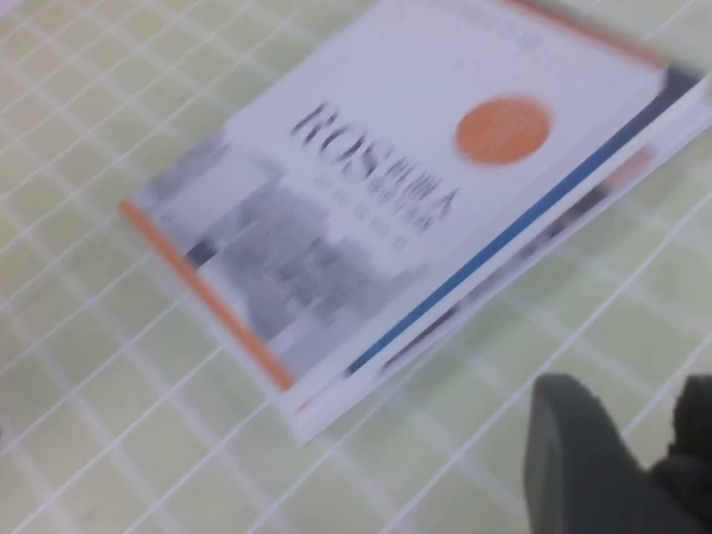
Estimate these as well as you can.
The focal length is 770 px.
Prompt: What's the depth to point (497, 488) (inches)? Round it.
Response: It's about 14 in away.

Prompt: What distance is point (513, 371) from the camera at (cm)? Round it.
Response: Around 38 cm.

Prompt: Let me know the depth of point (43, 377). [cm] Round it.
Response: Looks like 45 cm.

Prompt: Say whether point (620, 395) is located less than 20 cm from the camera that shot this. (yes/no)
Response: no

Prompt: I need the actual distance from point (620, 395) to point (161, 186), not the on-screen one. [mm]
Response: Just about 286 mm.

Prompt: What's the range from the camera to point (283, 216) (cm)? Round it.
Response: Looks like 43 cm.

